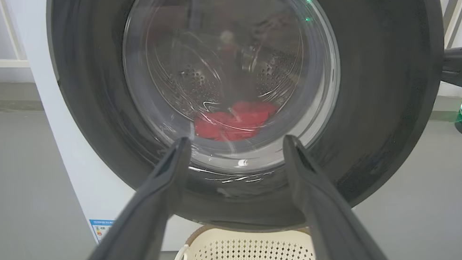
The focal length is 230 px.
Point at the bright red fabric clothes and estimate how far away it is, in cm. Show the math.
Pixel: (235, 119)
Edges: (197, 135), (275, 109)
Apparent size = √((275 − 197)² + (135 − 109)²) = 82 px
Physical size ≈ 15.9 cm
Distance = focal length × physical size / apparent size = 230 × 15.9 / 82 = 44.6 cm
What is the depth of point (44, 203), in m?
0.707
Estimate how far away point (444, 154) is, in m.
1.047
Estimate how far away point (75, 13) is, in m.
0.288
